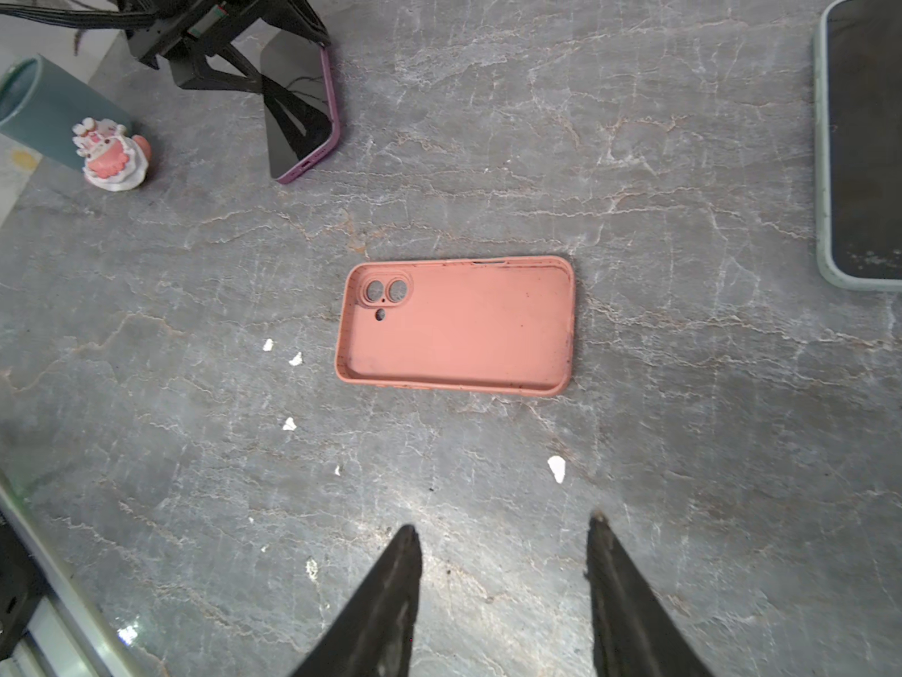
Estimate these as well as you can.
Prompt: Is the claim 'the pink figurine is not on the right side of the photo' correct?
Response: Yes

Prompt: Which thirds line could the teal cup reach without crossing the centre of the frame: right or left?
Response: Left

